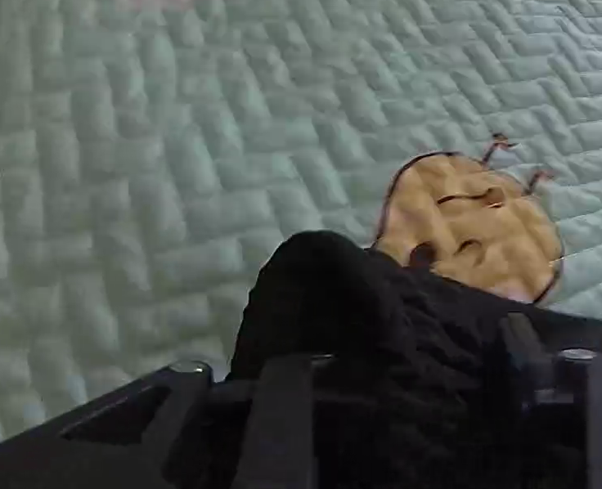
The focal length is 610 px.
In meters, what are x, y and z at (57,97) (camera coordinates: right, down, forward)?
(-0.106, -0.058, 0.241)

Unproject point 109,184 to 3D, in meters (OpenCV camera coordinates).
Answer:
(-0.074, -0.021, 0.226)

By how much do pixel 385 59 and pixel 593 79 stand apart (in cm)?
13.9

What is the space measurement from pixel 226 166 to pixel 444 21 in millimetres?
168

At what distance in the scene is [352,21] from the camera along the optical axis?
30.7 cm

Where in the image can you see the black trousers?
[353, 316]

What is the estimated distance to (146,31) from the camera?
0.270 m

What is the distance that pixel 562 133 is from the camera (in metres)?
0.298

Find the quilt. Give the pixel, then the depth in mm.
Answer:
[198,111], 253 mm

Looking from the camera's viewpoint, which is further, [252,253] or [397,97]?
[397,97]

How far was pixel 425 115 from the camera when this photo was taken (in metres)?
0.281

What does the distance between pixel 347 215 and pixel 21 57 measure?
163 millimetres

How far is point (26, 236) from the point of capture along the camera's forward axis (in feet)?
0.684

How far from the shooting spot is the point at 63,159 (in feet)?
0.746

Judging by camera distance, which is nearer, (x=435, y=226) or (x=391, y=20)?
(x=435, y=226)

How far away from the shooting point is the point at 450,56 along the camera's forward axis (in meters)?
0.310

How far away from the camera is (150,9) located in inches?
10.96

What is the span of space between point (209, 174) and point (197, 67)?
0.193 feet

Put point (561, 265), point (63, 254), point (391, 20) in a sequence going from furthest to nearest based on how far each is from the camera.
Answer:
point (391, 20), point (561, 265), point (63, 254)
